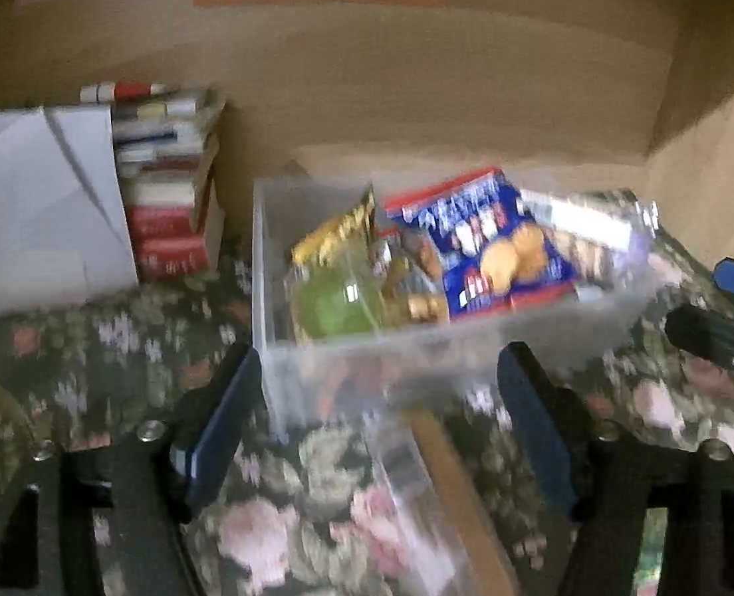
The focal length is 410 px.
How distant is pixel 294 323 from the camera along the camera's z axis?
0.21 metres

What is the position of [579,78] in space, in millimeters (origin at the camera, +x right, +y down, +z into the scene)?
(224, -224, 340)

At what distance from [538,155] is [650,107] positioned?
0.585 ft

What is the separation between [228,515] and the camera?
180mm

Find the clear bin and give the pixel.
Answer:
[447, 339]

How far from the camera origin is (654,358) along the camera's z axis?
10.31 inches

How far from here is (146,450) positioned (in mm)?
71

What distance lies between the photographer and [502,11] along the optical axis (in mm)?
285

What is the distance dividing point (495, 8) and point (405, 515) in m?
0.38

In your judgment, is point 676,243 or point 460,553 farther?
point 676,243

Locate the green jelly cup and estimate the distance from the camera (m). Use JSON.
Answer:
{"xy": [338, 309], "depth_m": 0.196}

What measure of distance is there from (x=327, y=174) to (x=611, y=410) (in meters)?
0.32

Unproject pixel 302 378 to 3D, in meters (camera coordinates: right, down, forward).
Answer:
(-0.030, 0.038, 0.186)

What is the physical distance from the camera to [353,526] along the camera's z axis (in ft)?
0.60

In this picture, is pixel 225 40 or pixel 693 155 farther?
pixel 693 155

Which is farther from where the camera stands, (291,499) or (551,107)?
(551,107)

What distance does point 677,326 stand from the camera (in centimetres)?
13.3

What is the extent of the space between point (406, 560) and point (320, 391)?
0.10 metres

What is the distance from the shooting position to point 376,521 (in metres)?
0.18
